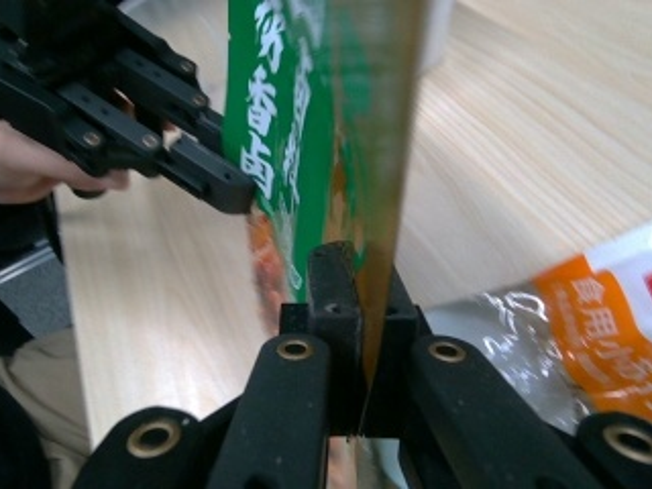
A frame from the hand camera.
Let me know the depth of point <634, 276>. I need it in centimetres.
It's about 21.3 centimetres away.

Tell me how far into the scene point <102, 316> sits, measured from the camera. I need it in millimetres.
Roughly 292 millimetres.

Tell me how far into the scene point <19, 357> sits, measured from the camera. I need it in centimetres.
Its depth is about 38.0 centimetres.

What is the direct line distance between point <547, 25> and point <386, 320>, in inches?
Roughly 15.2 inches in a straight line.

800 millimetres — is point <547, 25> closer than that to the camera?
Yes

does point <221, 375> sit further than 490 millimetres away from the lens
No

